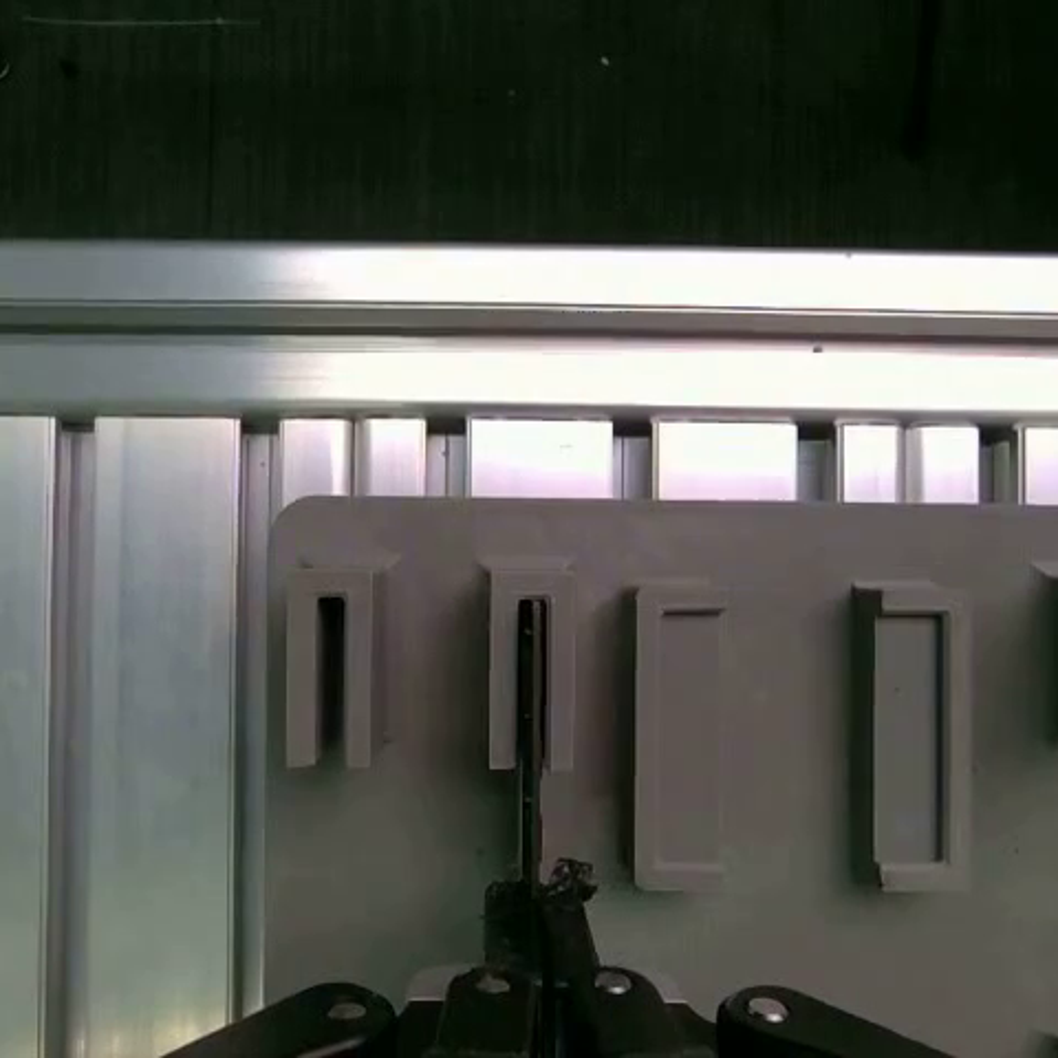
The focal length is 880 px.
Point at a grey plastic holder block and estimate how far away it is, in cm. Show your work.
Location: (679, 616)
Opposite edges: (677, 889), (681, 581)
Size in the image = sqrt((681 - 677)**2 + (889 - 581)**2) = 308 px
Physical size ~ 5.9 cm
Distance from the camera = focal length * physical size / size in the image = 880 * 5.9 / 308 = 16.9 cm
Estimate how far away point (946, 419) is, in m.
0.188
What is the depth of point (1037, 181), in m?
1.030
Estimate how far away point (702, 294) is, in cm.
18.6
